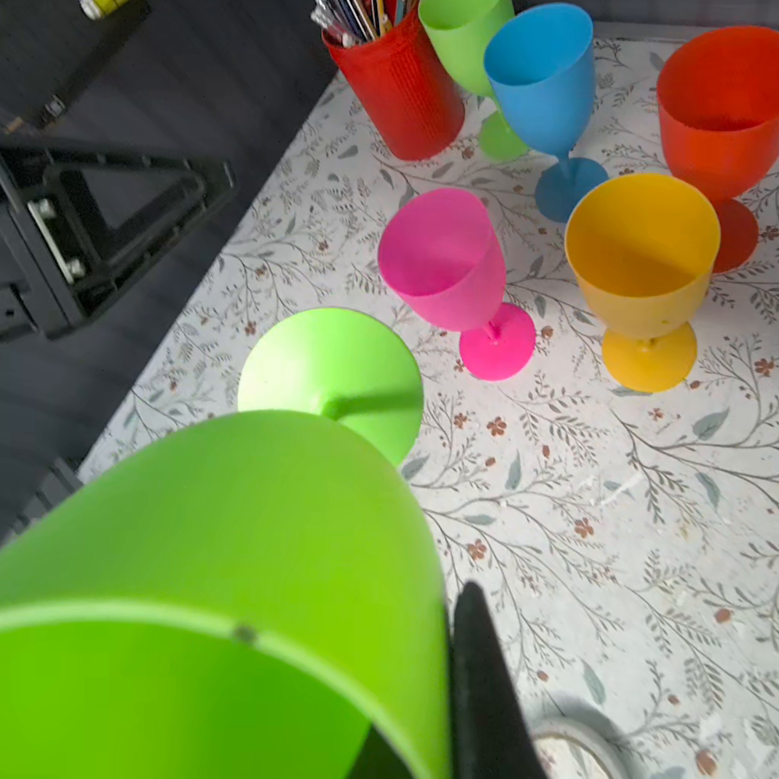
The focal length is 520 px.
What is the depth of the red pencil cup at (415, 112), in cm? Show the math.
True span: about 14.0 cm
Edge pixels: (376, 39), (437, 152)
Span in the image = sqrt((437 - 376)^2 + (152 - 39)^2) = 128 px
Distance from the camera = focal length * true span / span in the image = 520 * 14.0 / 128 = 56.9 cm
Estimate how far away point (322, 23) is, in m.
0.530
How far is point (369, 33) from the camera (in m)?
0.560
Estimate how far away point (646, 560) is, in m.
0.376
